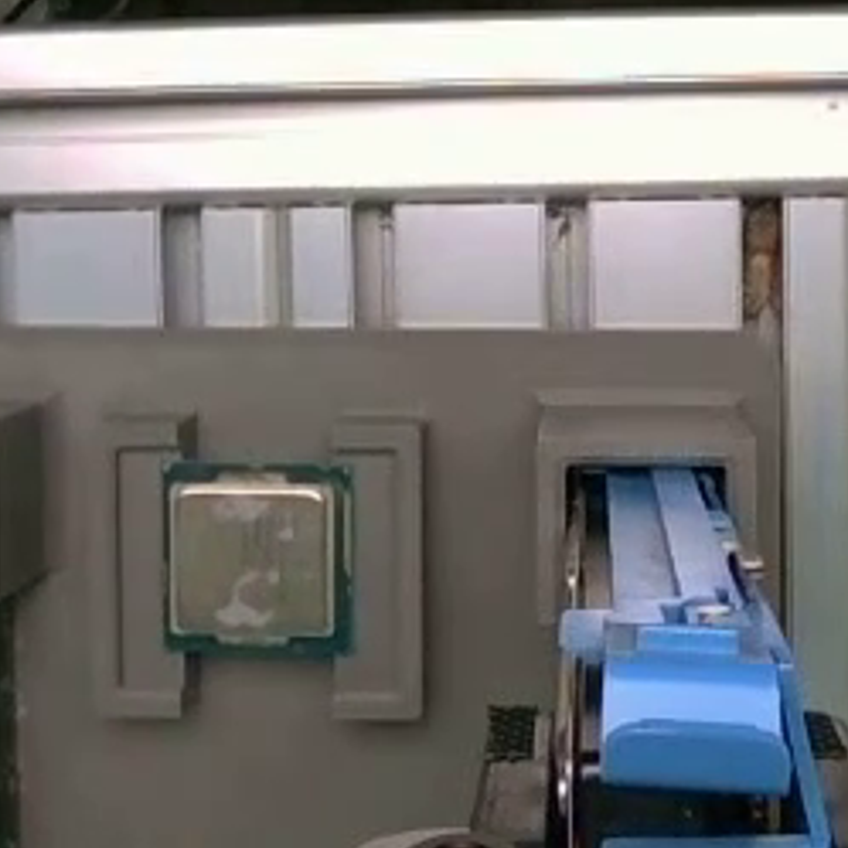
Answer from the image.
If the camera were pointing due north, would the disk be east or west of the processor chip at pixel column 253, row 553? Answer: East
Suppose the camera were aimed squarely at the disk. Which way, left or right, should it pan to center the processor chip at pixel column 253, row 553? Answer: Left
